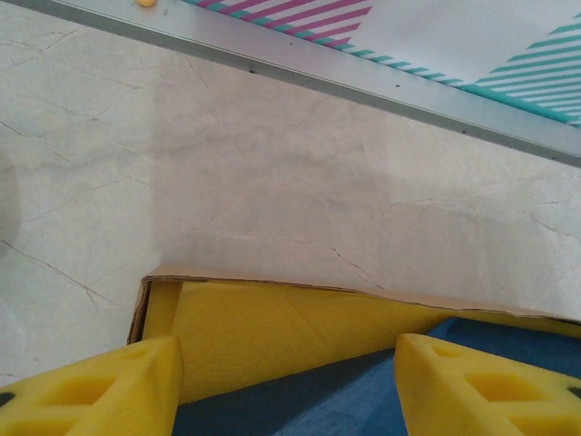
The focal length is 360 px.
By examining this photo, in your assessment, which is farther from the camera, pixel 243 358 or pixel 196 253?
pixel 196 253

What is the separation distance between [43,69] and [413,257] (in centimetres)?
20.2

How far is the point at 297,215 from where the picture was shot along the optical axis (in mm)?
180

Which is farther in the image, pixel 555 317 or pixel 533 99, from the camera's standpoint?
pixel 533 99

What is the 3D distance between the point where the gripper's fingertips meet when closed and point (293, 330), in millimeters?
43

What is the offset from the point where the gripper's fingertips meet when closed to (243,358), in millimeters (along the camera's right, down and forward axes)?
(-16, 15, 35)

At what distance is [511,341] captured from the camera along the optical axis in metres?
0.15

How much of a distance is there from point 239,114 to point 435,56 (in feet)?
0.40

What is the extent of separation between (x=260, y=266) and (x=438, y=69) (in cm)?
16.2

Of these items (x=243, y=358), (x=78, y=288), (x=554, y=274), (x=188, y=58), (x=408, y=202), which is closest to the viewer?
(x=243, y=358)

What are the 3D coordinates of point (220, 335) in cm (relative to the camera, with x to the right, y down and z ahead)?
(-2.3, 4.1, 12.5)

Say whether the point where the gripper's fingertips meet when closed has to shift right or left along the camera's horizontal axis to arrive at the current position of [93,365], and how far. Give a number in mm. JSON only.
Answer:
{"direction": "left", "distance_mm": 41}

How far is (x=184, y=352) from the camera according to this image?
0.398 ft

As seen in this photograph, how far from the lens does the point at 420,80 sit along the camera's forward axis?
0.733 ft

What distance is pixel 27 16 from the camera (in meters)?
0.16

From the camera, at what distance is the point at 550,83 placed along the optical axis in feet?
0.70

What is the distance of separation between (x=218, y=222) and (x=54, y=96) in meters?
0.09

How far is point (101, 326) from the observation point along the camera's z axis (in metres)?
0.15

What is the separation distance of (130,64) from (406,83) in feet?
0.52

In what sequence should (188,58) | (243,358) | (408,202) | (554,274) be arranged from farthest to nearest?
(554,274) → (408,202) → (188,58) → (243,358)

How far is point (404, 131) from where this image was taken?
20.0cm

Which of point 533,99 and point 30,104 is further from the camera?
point 533,99

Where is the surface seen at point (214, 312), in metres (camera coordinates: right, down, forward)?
(-0.025, 0.033, 0.124)

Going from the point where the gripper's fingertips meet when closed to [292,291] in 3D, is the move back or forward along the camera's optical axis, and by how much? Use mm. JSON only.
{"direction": "forward", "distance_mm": 41}

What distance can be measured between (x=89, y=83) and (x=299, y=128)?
10.1 centimetres

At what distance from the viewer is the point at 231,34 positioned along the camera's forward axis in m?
0.19

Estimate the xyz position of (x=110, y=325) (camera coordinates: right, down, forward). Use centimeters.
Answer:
(-7.7, 4.7, 15.5)
